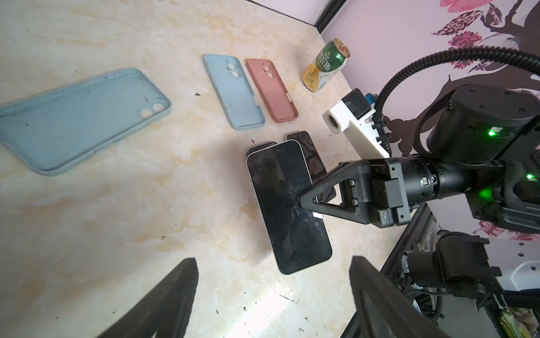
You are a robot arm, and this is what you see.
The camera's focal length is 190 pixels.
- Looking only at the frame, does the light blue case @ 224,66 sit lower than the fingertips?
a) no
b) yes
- a) no
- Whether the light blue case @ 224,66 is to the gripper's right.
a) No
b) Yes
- a) No
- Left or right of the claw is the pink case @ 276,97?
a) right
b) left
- a) right
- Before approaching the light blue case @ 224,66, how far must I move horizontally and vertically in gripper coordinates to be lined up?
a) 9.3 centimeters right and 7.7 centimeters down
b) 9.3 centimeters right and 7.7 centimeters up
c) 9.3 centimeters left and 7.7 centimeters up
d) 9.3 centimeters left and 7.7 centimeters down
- c) 9.3 centimeters left and 7.7 centimeters up
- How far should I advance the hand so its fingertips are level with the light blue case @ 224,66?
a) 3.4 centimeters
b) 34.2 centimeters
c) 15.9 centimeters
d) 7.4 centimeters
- b) 34.2 centimeters
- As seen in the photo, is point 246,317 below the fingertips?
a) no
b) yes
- b) yes
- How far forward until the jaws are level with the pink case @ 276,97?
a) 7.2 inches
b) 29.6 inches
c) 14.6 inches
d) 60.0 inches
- c) 14.6 inches
